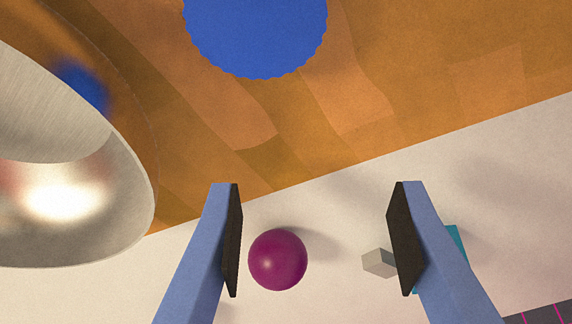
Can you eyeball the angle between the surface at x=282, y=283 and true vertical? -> 71°
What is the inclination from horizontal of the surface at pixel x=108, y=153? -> 35°
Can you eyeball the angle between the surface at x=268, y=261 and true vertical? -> 28°
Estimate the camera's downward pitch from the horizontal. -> 40°
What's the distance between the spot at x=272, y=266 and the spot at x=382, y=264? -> 9 cm
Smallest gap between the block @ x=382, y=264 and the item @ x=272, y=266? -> 5 cm
